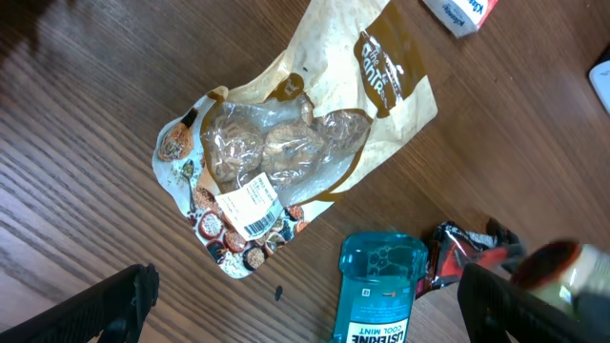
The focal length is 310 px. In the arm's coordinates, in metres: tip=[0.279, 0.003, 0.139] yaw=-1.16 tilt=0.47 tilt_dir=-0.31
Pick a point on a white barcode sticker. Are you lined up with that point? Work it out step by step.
White barcode sticker: pixel (251, 205)
Going straight down, the gripper lands at: (247, 201)
Error right in the picture ≈ 0.003 m
Error up in the picture ≈ -0.003 m
Picture right, in the arm's axes = (cos(yaw), sin(yaw)) = (cos(-1.16), sin(-1.16)) = (0.399, -0.917)
Picture up, in the arm's axes = (-sin(yaw), cos(yaw)) = (0.917, 0.399)
Move = error right × picture right + error up × picture up = 0.003 × (0.399, -0.917) + (-0.003) × (0.917, 0.399) = (-0.002, -0.004) m
Goal = tip + move = (0.279, 0.003) + (-0.002, -0.004) = (0.277, -0.001) m
Distance to move = √((-0.002)² + (-0.004)²) = 0.004 m
Lined up (within 0.02 m)? 0.004 < 0.02, so yes
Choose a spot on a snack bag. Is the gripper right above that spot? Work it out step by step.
Snack bag: pixel (278, 141)
Going straight down, the gripper lands at: (247, 201)
Error right in the picture ≈ 0.020 m
Error up in the picture ≈ 0.041 m
Picture right, in the arm's axes = (cos(yaw), sin(yaw)) = (cos(-1.16), sin(-1.16)) = (0.399, -0.917)
Picture up, in the arm's axes = (-sin(yaw), cos(yaw)) = (0.917, 0.399)
Move = error right × picture right + error up × picture up = 0.020 × (0.399, -0.917) + 0.041 × (0.917, 0.399) = (0.046, -0.002) m
Goal = tip + move = (0.279, 0.003) + (0.046, -0.002) = (0.325, 0.001) m
Distance to move = √(0.046² + (-0.002)²) = 0.046 m
Lined up (within 0.02 m)? 0.046 ≥ 0.02, so no
